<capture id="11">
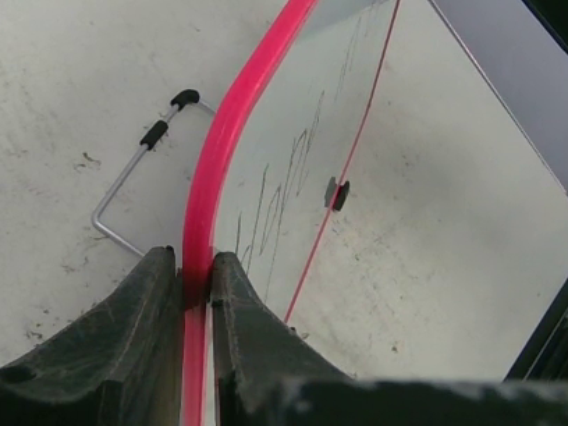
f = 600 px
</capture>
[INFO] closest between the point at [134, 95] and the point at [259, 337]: point at [259, 337]
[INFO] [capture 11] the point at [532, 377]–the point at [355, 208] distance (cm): 24.6
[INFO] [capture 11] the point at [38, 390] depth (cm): 6.4
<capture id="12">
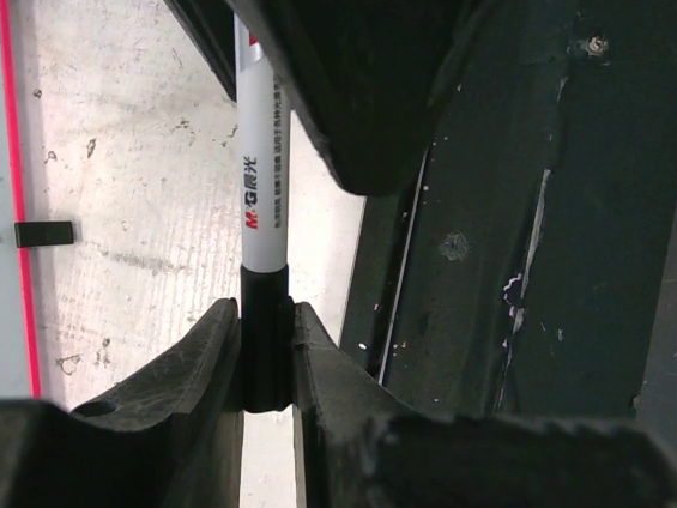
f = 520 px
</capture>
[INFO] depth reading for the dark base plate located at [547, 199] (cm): 29.2
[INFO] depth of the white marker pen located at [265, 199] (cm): 10.2
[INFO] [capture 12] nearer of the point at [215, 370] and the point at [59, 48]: point at [215, 370]
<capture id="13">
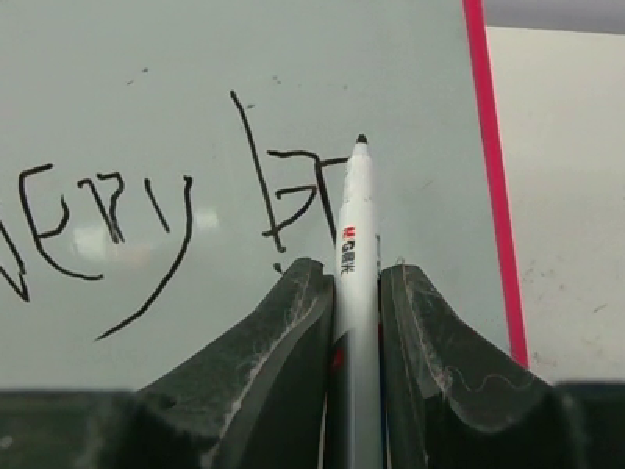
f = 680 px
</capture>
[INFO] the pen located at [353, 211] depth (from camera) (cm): 14.1
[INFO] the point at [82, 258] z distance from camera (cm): 24.4
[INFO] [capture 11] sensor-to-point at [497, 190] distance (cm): 72.1
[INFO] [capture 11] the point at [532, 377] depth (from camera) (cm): 61.6
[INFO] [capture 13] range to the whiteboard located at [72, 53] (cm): 21.8
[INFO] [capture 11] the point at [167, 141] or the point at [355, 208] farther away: point at [355, 208]
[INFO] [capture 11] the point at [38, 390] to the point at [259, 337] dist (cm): 3.5
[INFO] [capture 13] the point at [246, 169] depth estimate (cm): 22.7
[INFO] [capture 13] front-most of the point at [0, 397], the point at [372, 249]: point at [0, 397]
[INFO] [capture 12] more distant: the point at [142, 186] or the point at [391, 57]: point at [142, 186]
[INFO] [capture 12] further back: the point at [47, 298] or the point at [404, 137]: point at [47, 298]
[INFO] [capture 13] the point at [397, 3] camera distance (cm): 19.9
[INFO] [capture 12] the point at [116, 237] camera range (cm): 27.8
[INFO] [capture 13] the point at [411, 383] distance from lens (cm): 8.3
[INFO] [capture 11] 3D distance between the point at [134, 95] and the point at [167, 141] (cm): 4.4
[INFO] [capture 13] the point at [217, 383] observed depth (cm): 8.1
